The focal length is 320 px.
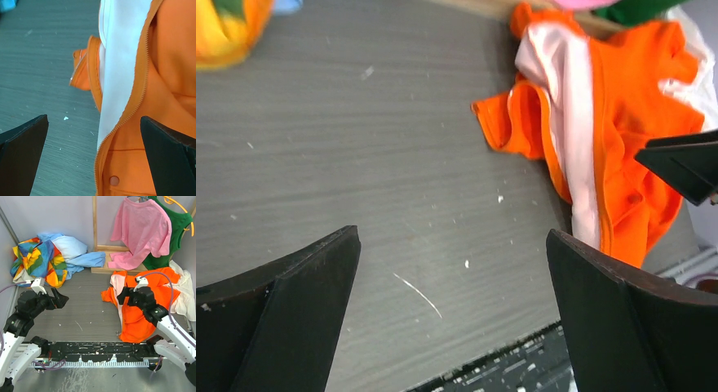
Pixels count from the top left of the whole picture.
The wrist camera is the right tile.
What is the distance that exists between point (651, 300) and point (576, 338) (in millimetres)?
51

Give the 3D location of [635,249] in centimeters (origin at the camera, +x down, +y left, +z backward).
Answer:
(8.8, -29.4, -52.5)

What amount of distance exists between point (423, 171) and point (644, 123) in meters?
0.355

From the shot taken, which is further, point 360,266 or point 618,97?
point 618,97

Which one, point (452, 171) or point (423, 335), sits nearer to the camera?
point (423, 335)

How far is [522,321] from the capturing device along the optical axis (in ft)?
1.439

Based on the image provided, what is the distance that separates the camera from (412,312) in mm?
366

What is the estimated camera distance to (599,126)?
1.525 ft

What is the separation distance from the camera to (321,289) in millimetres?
105

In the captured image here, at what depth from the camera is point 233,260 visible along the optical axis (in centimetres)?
29.4

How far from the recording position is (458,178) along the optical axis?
429mm

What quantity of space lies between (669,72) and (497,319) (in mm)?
577

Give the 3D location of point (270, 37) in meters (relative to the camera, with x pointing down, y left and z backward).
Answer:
(-0.174, 0.203, -0.344)

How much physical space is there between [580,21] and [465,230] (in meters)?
0.425

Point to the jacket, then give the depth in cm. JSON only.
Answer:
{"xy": [628, 106], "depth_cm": 47.9}

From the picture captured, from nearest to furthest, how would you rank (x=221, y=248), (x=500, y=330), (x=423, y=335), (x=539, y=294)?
(x=221, y=248) → (x=423, y=335) → (x=500, y=330) → (x=539, y=294)

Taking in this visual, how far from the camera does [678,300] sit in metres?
0.064

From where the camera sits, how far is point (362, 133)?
37.5 cm
